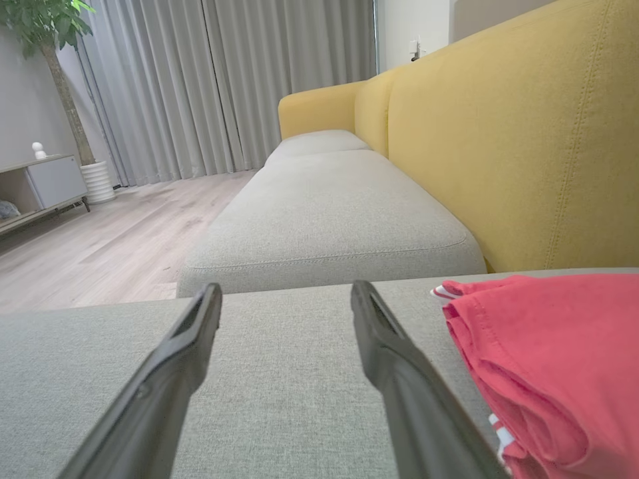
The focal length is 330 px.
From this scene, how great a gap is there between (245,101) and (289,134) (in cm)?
85.5

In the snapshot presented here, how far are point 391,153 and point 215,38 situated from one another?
2.63 metres

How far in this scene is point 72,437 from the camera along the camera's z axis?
0.648ft

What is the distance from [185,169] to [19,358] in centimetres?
355.3

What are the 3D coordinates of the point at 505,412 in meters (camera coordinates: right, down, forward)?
(0.096, 0.089, 0.171)

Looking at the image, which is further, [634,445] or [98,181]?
[98,181]

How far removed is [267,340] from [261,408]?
7.7 cm

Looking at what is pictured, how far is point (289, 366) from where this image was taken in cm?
24.9

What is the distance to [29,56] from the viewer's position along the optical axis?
98.08 inches

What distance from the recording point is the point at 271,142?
346.8 centimetres

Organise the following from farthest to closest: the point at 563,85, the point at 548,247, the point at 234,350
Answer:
1. the point at 548,247
2. the point at 563,85
3. the point at 234,350

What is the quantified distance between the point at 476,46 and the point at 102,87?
375.3cm

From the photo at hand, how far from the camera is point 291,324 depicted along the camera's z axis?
30.7cm

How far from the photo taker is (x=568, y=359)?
0.18 metres

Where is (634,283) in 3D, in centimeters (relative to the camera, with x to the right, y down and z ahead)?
(19.8, 2.8, 21.9)

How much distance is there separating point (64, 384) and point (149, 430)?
28.0 cm

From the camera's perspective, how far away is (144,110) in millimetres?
3312

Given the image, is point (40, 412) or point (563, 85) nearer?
point (40, 412)

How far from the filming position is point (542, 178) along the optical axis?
0.49m

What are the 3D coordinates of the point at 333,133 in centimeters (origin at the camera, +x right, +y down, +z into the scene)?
(8.8, -72.8, 235.0)

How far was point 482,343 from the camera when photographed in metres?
0.20

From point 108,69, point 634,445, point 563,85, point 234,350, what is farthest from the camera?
point 108,69

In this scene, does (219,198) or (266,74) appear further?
(266,74)
